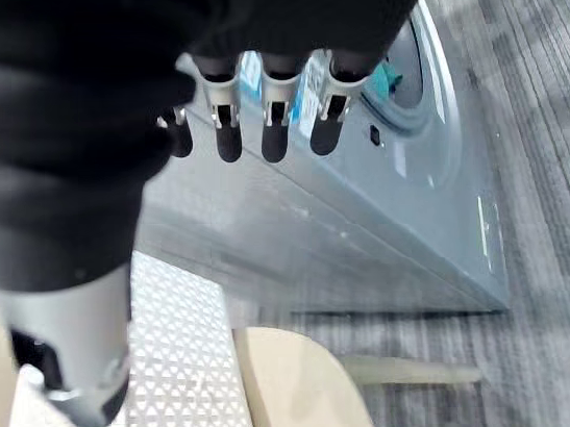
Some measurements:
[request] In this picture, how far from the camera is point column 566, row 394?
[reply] Roughly 69.5cm
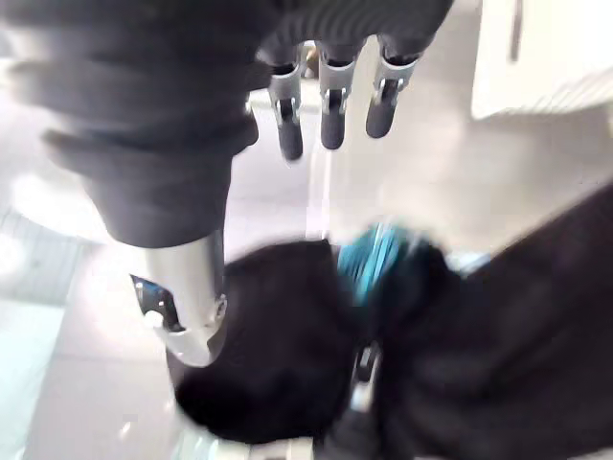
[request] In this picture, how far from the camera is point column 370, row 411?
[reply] Roughly 19.3cm
